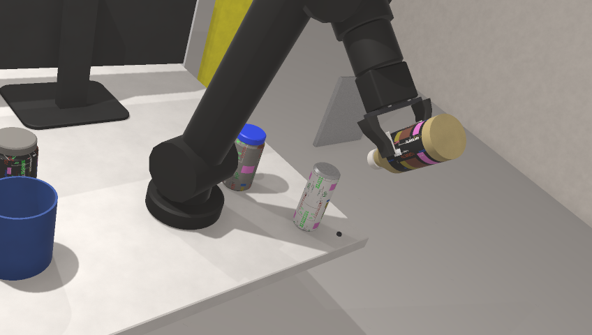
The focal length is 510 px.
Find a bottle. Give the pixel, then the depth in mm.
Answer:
[423,145], 606 mm

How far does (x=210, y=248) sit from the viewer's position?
859mm

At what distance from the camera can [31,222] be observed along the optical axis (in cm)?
64.6

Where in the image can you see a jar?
(248, 157)

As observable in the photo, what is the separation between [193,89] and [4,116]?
0.474 metres

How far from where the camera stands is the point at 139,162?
999 mm

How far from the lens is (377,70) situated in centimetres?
64.9

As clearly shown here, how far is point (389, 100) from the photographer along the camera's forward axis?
2.129 ft

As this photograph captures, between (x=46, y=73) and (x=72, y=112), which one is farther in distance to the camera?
(x=46, y=73)

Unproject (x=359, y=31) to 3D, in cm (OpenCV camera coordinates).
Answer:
(8.1, -17.4, 64.6)

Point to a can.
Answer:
(316, 196)

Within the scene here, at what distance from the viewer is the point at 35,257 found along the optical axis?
68.4 cm

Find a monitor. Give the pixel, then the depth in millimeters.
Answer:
(82, 47), 1002 millimeters

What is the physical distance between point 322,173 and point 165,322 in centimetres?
36.9

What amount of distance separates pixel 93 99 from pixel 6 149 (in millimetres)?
405

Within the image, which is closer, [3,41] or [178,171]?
[178,171]

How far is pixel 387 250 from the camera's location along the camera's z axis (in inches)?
98.29

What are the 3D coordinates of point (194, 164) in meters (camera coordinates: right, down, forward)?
(-0.162, -0.005, 0.808)

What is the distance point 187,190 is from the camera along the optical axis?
83.0 cm

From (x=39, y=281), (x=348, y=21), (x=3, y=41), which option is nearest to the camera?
(x=348, y=21)

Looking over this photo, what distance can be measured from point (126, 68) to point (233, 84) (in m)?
0.691
